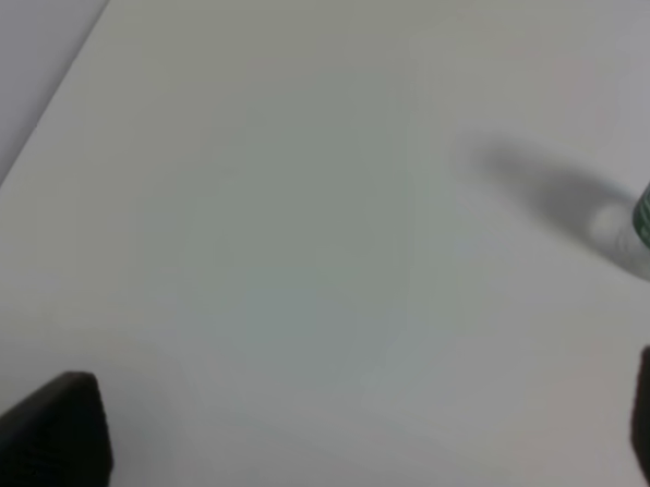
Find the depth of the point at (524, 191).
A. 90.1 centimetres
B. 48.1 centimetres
B
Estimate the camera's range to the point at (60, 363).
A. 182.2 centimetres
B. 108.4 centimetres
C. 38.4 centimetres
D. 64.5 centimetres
C
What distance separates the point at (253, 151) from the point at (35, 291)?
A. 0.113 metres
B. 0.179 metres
B
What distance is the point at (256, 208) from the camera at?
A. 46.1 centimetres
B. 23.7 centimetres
A
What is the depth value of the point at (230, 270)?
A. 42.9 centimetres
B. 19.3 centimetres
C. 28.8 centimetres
A
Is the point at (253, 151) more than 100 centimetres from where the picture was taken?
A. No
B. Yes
A
